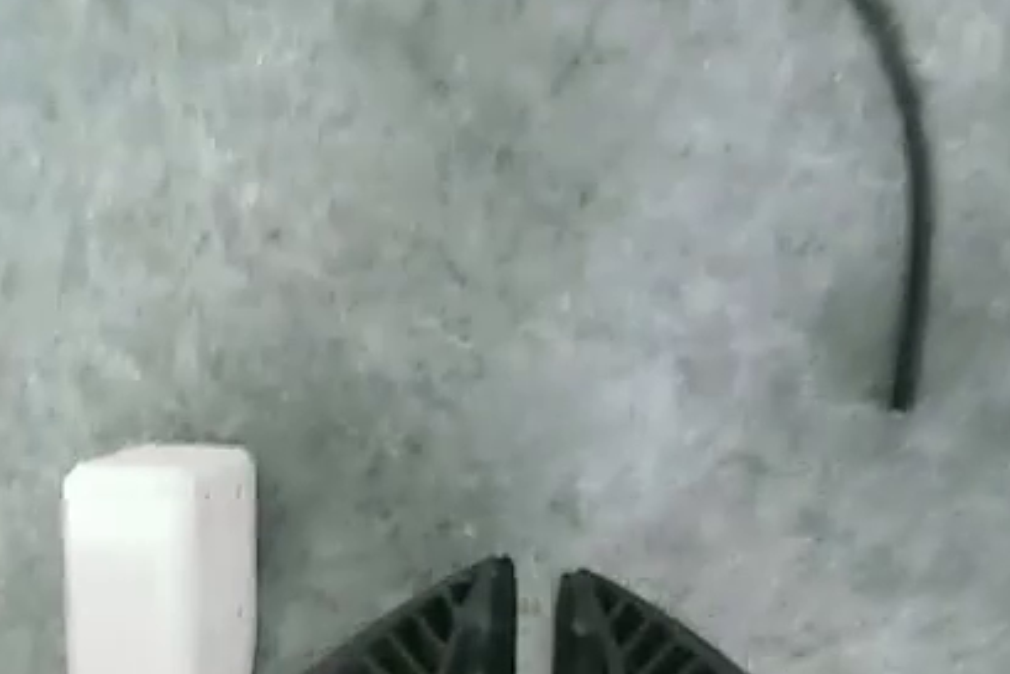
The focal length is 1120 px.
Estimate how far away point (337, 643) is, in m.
0.206
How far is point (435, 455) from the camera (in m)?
0.203
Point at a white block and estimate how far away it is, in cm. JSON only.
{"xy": [159, 517], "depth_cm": 17.4}
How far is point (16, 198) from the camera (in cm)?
20.7
